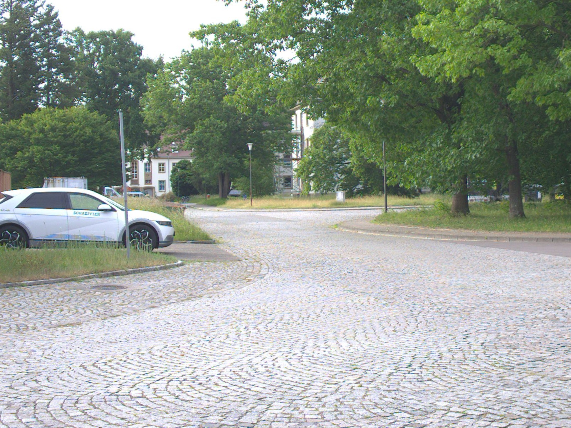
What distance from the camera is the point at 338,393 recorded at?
8.94 metres

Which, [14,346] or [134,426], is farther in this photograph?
[14,346]

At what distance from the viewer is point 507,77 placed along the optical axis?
1574 inches

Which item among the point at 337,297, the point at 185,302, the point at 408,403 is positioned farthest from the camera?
the point at 185,302

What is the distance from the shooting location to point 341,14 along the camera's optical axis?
42.4 metres

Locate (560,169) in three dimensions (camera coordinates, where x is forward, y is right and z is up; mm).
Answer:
(47037, 10591, 1713)

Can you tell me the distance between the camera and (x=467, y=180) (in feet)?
133

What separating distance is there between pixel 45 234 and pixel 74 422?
2085 cm

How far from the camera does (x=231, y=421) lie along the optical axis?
805 centimetres

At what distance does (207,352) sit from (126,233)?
17.7 meters

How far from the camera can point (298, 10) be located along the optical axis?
41653 millimetres

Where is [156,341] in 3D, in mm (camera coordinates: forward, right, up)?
(12432, -1311, -1292)

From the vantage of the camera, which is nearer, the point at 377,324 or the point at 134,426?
the point at 134,426

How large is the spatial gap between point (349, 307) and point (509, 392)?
6.33 m

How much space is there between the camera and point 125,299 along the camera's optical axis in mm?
18893

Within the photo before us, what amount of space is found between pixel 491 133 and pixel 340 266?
16920 millimetres

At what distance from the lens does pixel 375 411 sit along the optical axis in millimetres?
8374

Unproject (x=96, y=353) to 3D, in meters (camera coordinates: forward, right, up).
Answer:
(11.47, -1.78, -1.31)

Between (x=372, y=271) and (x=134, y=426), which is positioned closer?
(x=134, y=426)

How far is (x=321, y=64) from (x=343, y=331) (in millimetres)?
32534

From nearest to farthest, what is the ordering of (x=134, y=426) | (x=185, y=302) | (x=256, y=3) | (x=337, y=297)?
(x=134, y=426) < (x=337, y=297) < (x=185, y=302) < (x=256, y=3)

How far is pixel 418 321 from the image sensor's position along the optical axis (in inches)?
540

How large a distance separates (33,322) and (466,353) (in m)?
6.86
